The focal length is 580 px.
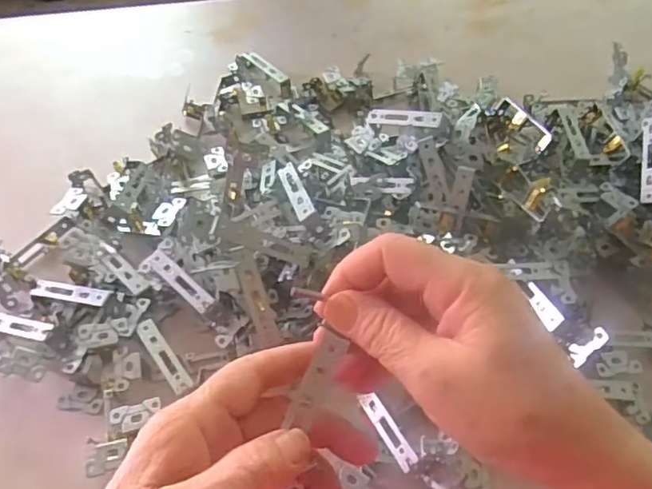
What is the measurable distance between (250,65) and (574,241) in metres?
0.392

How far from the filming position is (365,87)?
611 millimetres

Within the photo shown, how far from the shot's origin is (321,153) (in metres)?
0.552

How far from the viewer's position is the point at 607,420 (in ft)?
0.738

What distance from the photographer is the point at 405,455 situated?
1.172 feet

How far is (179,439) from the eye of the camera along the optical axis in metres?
0.247

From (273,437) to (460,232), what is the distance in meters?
0.251

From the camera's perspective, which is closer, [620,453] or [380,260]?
[620,453]

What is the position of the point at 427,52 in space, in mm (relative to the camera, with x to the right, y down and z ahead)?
(120, -226, 673)

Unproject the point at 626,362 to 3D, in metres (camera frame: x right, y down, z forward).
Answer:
(0.217, 0.085, 0.405)

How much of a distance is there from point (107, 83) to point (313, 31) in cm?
24.8

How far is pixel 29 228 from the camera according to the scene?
0.547 metres

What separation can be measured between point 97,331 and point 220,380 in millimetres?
196

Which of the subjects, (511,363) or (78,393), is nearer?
(511,363)

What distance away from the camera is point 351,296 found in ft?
0.884

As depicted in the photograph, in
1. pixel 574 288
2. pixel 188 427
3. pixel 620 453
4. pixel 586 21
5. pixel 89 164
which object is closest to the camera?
pixel 620 453

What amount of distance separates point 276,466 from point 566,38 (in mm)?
640

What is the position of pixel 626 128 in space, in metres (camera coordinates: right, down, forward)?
(0.297, -0.115, 0.555)

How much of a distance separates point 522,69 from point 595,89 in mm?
85

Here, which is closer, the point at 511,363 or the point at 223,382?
the point at 511,363

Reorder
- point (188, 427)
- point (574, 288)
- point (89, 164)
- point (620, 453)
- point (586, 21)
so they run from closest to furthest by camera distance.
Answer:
point (620, 453), point (188, 427), point (574, 288), point (89, 164), point (586, 21)

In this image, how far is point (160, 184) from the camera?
1.765ft

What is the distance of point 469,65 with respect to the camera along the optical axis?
660 millimetres
